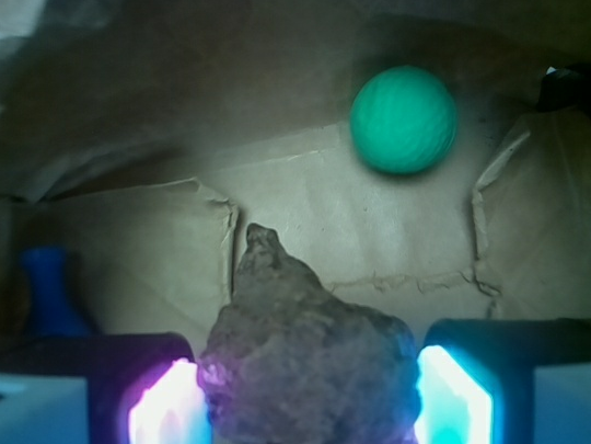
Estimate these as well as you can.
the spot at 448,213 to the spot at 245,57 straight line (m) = 0.11
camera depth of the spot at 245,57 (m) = 0.14
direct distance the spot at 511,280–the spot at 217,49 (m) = 0.15
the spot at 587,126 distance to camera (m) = 0.14
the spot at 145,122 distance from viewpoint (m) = 0.15
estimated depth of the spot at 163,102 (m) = 0.15
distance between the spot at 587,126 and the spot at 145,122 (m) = 0.19
